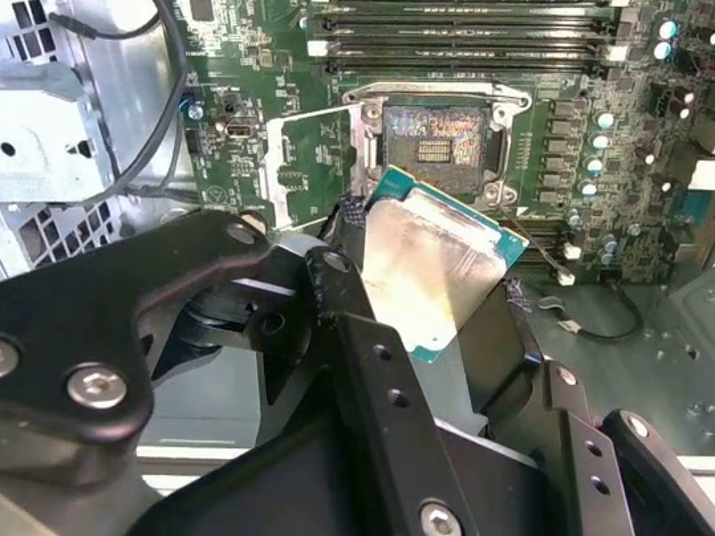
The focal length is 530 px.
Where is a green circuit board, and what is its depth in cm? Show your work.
Location: (490, 88)
Edges: (187, 132), (689, 132)
Apparent size = 689 − 187 = 502 px
Physical size ≈ 28.2 cm
Distance = focal length × physical size / apparent size = 530 × 28.2 / 502 = 29.8 cm
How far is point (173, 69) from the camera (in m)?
0.28
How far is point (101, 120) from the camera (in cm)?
30.8
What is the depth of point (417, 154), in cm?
30.2
